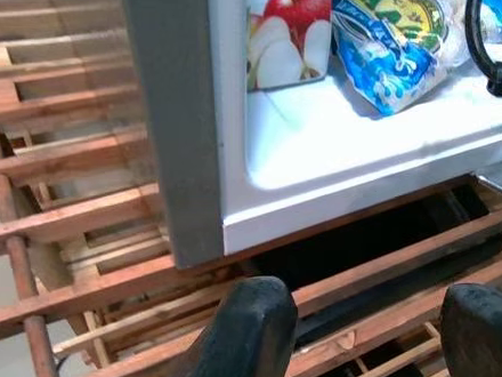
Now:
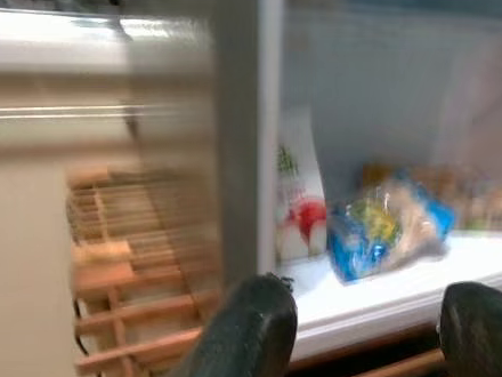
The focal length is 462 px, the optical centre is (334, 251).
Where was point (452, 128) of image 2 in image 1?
out of view
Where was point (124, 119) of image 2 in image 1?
out of view
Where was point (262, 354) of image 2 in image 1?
on the gripper
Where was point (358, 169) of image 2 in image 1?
out of view
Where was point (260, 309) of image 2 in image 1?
on the gripper
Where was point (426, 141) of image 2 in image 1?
out of view
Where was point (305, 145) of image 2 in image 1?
out of view
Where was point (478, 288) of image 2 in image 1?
on the gripper
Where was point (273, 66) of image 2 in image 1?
out of view
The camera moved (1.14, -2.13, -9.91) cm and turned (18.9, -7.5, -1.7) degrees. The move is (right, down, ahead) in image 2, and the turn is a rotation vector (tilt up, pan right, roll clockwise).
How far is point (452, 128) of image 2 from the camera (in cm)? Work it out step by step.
In image 1: out of view, so can't triangulate
Depth ≈ 51.2 cm
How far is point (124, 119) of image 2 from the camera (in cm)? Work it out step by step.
In image 1: out of view, so can't triangulate
Depth ≈ 58.6 cm
